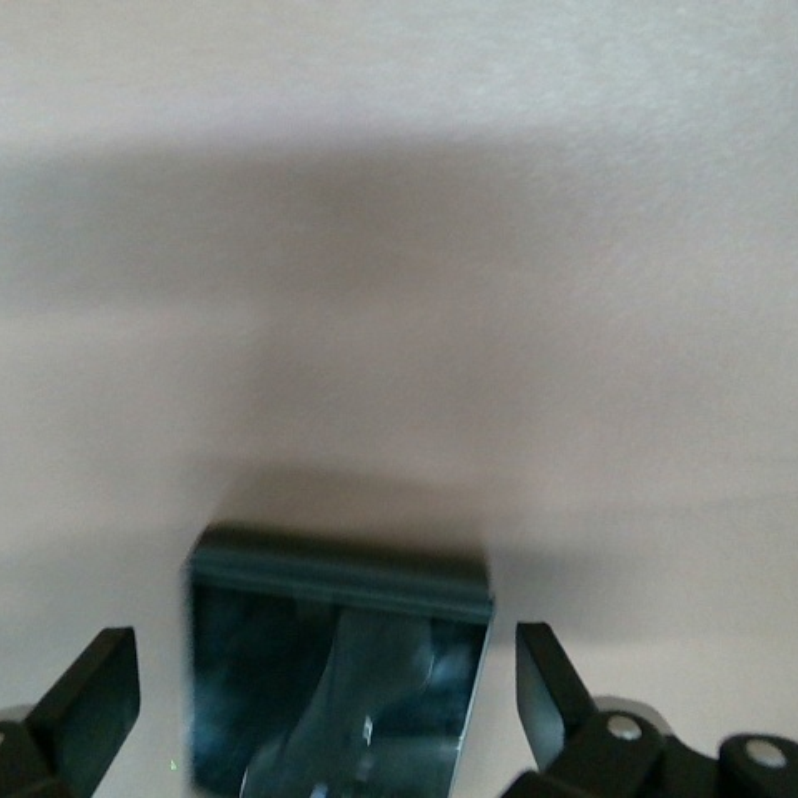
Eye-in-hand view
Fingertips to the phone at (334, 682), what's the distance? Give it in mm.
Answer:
13 millimeters
